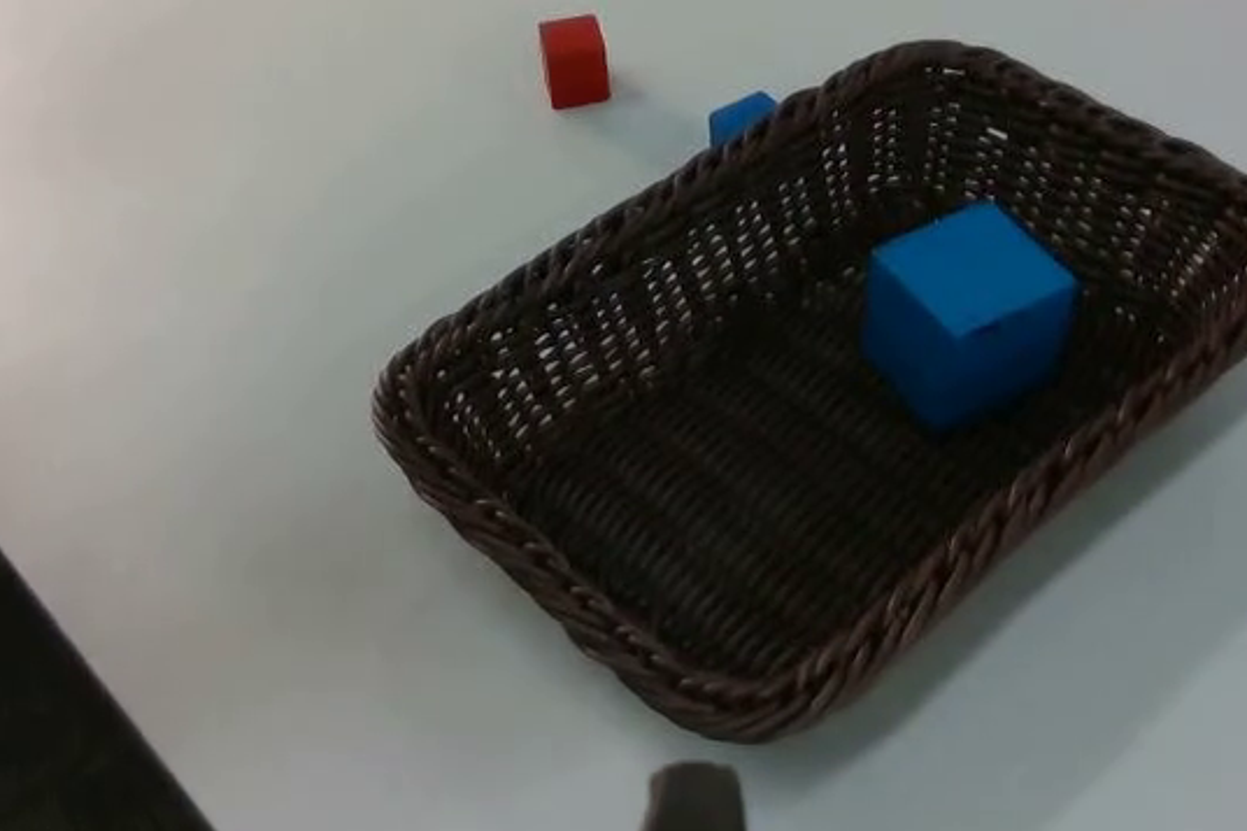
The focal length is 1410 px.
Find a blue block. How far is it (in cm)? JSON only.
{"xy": [968, 303], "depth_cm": 47.5}
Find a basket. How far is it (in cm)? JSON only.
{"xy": [654, 424], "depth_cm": 52.7}
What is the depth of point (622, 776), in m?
0.442
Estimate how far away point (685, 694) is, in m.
0.381
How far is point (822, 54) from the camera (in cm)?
69.8
